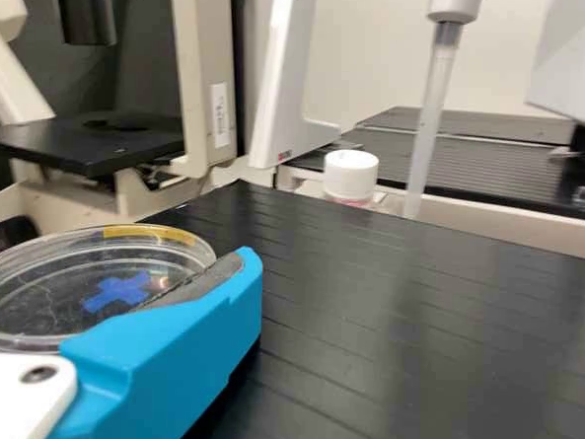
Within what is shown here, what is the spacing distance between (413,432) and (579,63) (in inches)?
18.08

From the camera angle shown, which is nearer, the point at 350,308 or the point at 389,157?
the point at 350,308

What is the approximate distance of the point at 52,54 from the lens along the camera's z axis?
91.8 centimetres

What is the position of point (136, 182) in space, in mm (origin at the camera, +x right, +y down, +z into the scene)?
(-147, -36, 422)

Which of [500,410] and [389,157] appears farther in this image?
[389,157]

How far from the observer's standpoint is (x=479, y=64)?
1012 mm

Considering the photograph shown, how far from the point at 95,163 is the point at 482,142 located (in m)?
0.49

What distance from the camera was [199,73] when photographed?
14.54 inches

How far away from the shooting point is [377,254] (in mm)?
248

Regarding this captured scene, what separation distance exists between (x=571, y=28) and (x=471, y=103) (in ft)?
1.96

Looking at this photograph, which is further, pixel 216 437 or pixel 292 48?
pixel 292 48

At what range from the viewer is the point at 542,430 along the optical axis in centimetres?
13.5

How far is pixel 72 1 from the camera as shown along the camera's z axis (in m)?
0.41

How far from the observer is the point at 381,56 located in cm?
112.7

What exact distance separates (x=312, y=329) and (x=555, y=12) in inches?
20.66

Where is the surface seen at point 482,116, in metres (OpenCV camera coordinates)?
(0.355, -0.191, 0.830)

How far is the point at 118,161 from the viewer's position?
0.38m

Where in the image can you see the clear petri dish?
(47,288)
